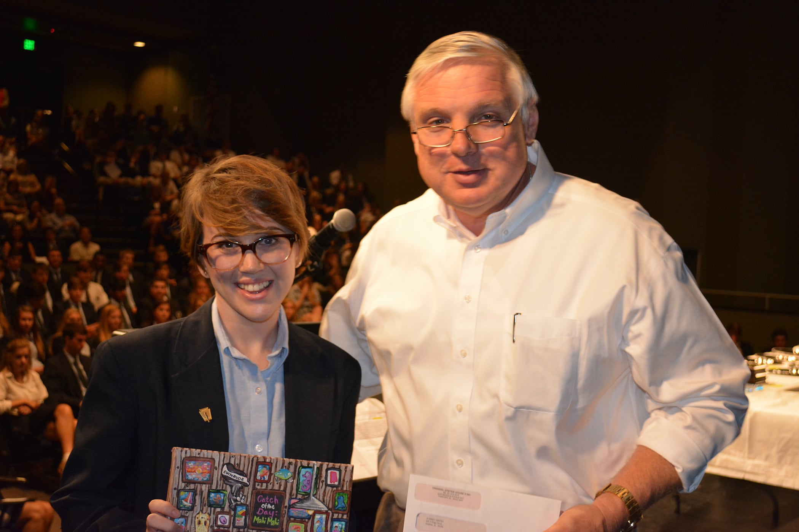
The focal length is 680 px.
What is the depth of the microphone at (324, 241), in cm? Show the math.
Edge pixels: (352, 212), (293, 281)
Actual size parallel to the image plane: about 27.7 cm
Apparent size = sqrt((352 - 293)^2 + (281 - 212)^2) = 91 px
Distance = focal length * actual size / apparent size = 680 * 27.7 / 91 = 207.0 cm
